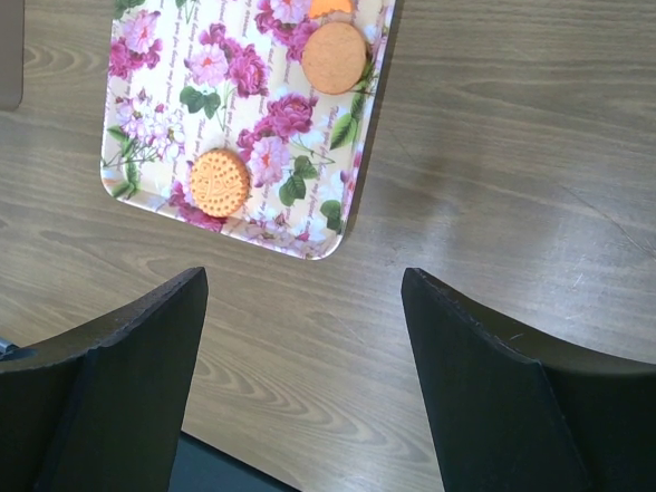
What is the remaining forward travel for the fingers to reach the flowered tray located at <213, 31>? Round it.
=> 9 inches
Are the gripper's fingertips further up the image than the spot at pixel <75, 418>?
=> yes
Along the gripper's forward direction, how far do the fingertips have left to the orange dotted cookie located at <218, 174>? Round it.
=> 6 inches
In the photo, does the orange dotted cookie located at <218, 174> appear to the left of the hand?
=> yes
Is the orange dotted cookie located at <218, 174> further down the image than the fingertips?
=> no
